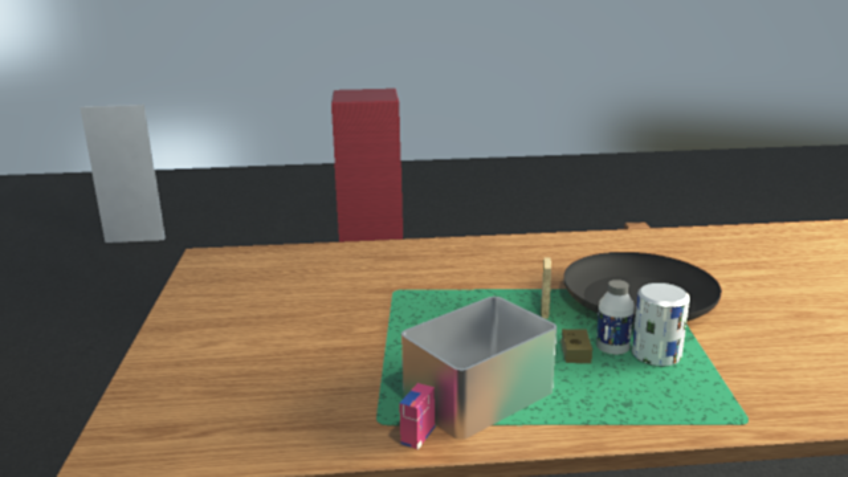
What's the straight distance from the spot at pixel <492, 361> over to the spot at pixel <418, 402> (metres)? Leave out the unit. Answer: 0.11
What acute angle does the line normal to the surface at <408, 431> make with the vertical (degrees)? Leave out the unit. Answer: 90
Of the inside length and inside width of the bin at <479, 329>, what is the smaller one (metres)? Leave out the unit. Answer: 0.13
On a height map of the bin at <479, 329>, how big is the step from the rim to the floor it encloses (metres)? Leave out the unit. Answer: 0.10
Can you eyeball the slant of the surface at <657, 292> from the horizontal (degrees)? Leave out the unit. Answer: 0
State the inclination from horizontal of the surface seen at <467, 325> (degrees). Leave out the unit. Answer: 90
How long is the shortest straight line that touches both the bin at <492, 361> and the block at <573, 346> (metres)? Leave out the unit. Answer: 0.07
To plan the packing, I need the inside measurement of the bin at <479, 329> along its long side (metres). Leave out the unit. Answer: 0.18
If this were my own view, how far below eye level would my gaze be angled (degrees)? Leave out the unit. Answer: 22
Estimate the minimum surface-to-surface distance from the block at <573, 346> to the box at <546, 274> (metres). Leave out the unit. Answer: 0.08
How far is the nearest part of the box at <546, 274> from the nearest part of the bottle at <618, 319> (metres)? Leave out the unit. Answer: 0.10
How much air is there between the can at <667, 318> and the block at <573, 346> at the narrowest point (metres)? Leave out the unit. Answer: 0.07
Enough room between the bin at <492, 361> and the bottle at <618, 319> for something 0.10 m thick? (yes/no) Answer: Yes
